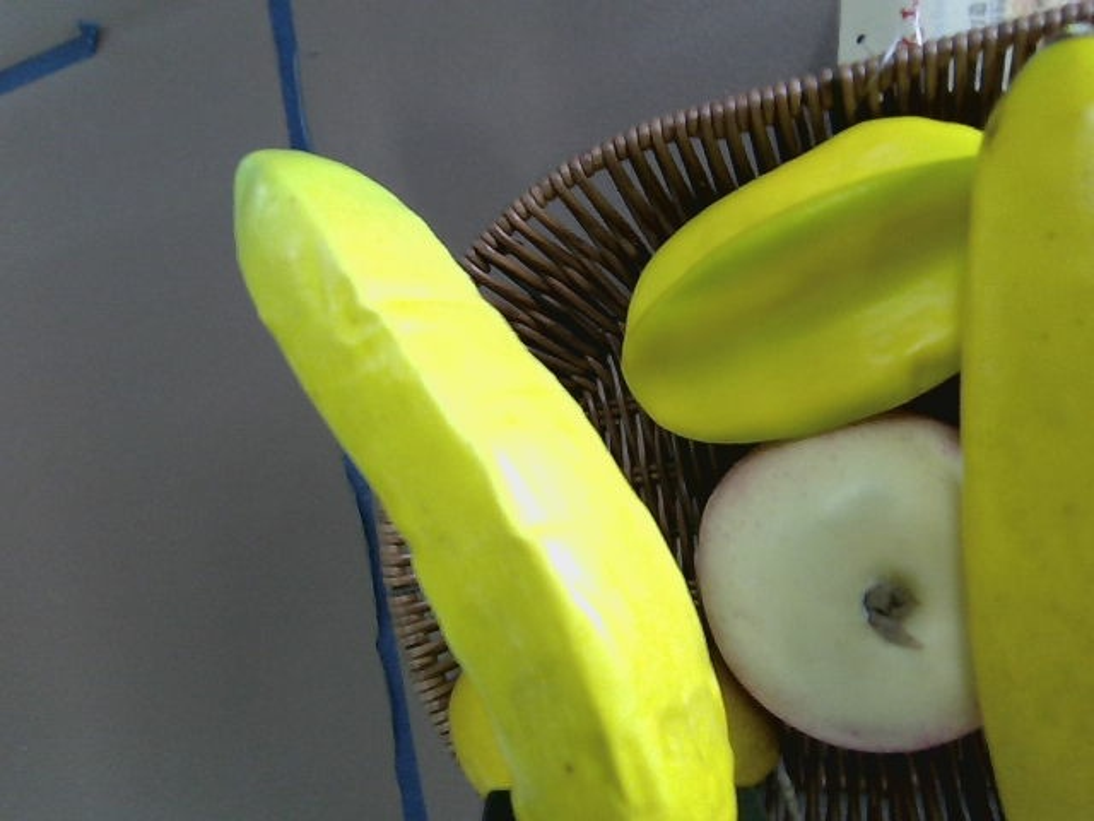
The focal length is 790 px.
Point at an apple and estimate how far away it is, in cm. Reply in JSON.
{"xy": [829, 548], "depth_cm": 16.9}
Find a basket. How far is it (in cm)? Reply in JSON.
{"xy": [559, 260], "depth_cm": 23.4}
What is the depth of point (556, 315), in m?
0.24
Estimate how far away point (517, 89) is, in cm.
27.0
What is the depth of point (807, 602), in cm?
17.0
